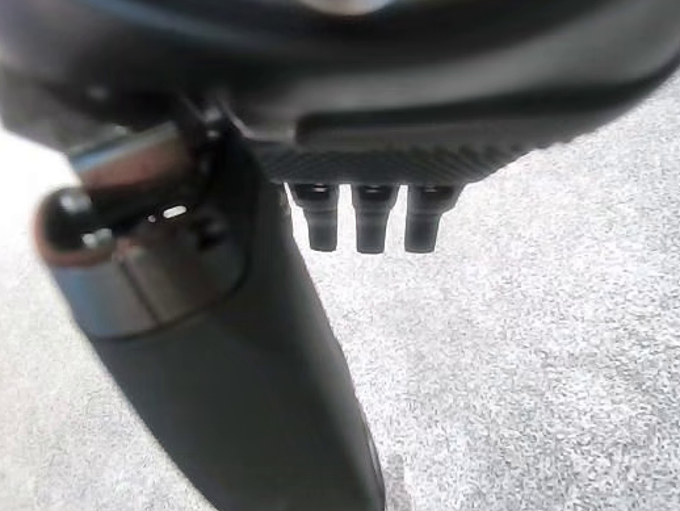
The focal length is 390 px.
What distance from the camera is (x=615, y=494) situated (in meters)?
0.36

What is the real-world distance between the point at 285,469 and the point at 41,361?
80.3 cm

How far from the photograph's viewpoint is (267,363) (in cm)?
6.5

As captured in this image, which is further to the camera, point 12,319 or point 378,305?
point 12,319

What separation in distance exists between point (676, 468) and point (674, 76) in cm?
44.7

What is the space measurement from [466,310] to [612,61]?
0.43 metres

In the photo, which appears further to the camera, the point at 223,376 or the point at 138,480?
the point at 138,480

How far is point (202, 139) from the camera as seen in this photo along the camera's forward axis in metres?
0.06

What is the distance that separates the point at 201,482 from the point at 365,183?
0.07 meters

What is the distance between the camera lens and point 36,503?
0.57 m

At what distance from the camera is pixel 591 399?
1.271 feet

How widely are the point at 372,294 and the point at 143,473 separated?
39.8cm

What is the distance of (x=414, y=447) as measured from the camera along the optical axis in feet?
1.39

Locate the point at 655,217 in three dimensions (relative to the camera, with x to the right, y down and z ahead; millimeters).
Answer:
(342, -41, 432)

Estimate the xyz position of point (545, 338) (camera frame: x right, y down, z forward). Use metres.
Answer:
(0.220, 0.089, 0.420)

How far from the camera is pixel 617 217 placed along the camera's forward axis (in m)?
0.45

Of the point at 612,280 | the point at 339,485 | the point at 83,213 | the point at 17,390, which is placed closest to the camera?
the point at 83,213

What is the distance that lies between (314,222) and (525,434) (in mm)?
333

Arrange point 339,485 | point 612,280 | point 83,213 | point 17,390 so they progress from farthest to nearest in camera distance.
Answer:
point 17,390 > point 612,280 > point 339,485 > point 83,213

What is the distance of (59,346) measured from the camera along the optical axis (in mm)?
681

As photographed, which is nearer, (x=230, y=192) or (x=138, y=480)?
(x=230, y=192)

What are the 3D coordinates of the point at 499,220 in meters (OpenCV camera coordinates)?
(0.195, -0.043, 0.489)

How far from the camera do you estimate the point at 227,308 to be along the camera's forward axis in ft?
0.19
